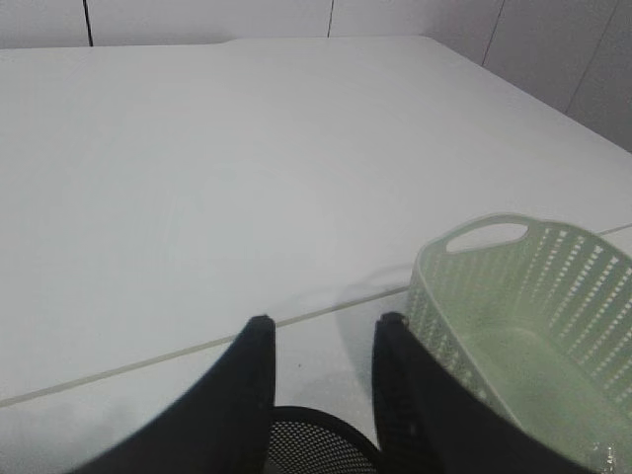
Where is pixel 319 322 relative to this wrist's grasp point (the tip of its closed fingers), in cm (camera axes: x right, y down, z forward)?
(0.0, 4.4, 24.1)

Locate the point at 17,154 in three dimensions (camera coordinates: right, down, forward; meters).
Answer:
(-0.295, -0.066, 0.484)

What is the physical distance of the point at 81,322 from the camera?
13.22 inches

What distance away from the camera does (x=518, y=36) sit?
106.4 centimetres

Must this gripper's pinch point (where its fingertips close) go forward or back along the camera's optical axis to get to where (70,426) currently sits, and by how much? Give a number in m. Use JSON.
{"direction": "forward", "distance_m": 0.158}

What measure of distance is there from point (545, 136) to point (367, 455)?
603 mm

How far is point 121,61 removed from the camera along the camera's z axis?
0.691 metres

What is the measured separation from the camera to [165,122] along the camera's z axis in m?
0.569

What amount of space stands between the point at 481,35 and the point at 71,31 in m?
0.776

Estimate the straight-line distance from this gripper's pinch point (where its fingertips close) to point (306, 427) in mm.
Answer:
85

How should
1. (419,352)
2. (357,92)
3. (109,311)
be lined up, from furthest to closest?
(357,92), (109,311), (419,352)

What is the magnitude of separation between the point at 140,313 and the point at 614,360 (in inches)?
12.89

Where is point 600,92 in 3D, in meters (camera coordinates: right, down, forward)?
(0.691, -0.313, 1.192)

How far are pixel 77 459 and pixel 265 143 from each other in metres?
0.375

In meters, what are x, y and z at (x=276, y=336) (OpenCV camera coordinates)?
(-0.028, 0.082, 0.346)

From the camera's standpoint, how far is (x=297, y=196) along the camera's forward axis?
48.6cm

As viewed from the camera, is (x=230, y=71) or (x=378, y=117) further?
(x=230, y=71)

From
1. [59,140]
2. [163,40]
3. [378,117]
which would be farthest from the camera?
[163,40]

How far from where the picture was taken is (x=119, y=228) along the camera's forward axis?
416 millimetres

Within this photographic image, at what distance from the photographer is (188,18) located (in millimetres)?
769

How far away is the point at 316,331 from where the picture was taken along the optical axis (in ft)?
1.162

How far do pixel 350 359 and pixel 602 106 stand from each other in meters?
1.156

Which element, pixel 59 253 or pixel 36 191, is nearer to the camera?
pixel 59 253

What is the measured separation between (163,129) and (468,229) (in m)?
0.384

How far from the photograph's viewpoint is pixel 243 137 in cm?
56.5

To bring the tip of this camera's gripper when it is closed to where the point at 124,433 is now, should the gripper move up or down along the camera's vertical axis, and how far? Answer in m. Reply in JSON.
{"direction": "down", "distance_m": 0.089}

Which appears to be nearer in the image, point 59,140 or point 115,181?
point 115,181
